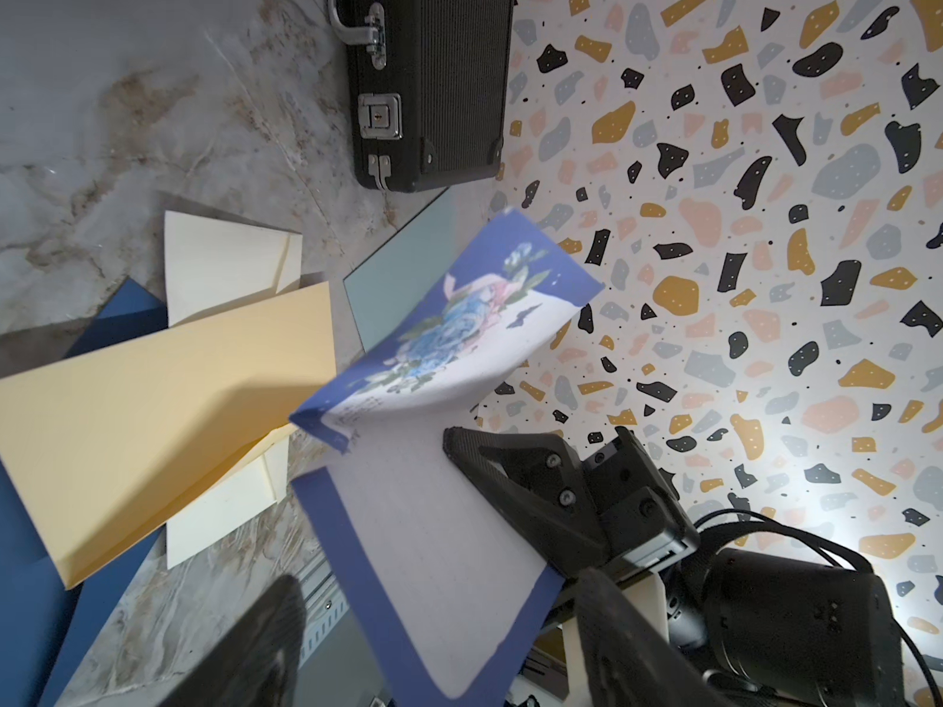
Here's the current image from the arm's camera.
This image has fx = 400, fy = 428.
In an upside-down mirrored copy of this picture, flipped only top to bottom, which half holds the envelope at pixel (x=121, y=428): right or left?
Left
Swiping the envelope away from the gripper: left or right, from the camera's view?
Left
